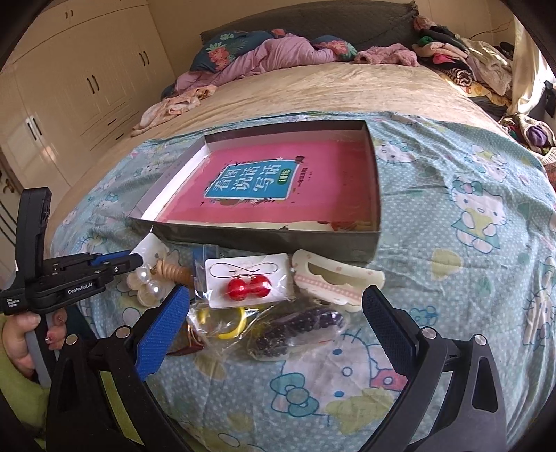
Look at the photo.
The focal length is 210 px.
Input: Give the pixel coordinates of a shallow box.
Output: column 264, row 243
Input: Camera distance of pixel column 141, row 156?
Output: I'd estimate 52.9 centimetres.
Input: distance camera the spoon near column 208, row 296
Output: I don't see the spoon anywhere in the frame.
